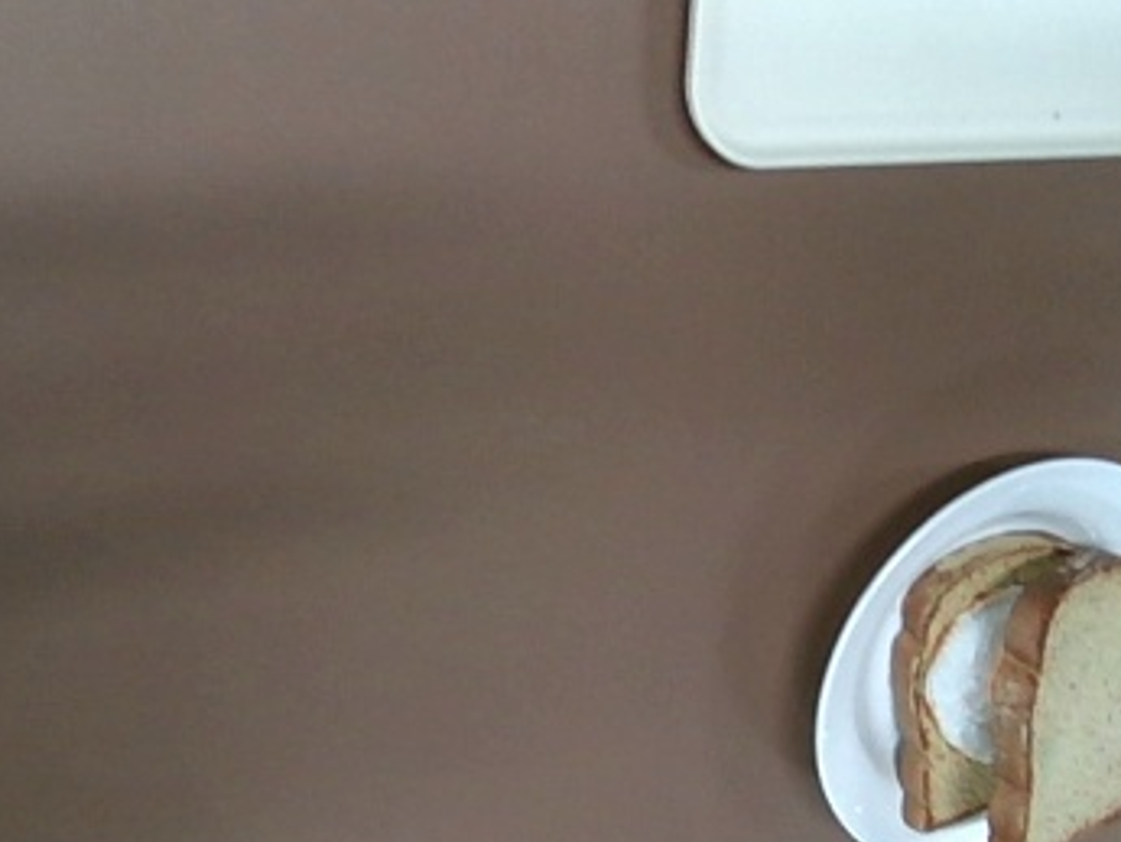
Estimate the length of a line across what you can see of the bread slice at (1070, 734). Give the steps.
Actual span ≈ 13.8 cm
Endpoints: (1069, 841), (1074, 558)
Span in pixels = √((1074 − 1069)² + (841 − 558)²) = 283 px
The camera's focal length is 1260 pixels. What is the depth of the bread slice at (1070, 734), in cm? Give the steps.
Depth = focal length × actual span ÷ span in pixels = 1260 × 13.8 ÷ 283 = 61.4 cm
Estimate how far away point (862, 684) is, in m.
0.607
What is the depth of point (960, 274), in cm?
54.9
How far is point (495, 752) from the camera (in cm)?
56.1
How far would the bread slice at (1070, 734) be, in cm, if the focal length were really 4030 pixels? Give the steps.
Depth = focal length × actual span ÷ span in pixels = 4030 × 13.8 ÷ 283 = 196.5 cm
